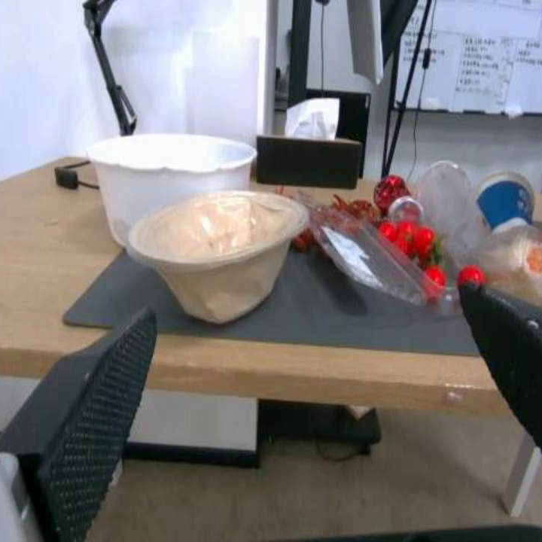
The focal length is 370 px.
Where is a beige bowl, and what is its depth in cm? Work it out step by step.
Position in the image: (233, 232)
Edges: (186, 200), (272, 287)
Apparent size = √((272 - 186)² + (287 - 200)²) = 122 px
Actual size ≈ 12.1 cm
Distance = focal length · actual size / apparent size = 370 · 12.1 / 122 = 36.7 cm
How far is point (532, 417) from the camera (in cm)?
8.6
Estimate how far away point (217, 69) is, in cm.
78.2
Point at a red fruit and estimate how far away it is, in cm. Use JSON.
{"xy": [433, 281], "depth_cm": 38.1}
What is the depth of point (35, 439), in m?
0.067
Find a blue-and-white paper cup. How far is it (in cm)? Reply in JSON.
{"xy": [504, 196], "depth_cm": 49.1}
